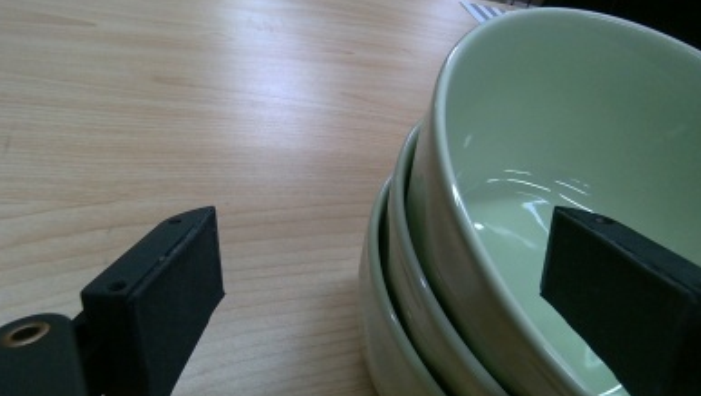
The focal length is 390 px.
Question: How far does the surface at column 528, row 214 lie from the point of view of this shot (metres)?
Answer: around 0.174 m

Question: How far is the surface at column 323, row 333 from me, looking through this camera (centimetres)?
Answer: around 15.3 cm

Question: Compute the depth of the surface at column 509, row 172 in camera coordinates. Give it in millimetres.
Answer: around 173 mm

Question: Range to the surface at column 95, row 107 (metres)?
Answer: around 0.197 m

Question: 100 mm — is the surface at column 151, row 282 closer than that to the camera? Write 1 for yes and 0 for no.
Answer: 1

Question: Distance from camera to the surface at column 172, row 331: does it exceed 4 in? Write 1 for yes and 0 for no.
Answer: 0

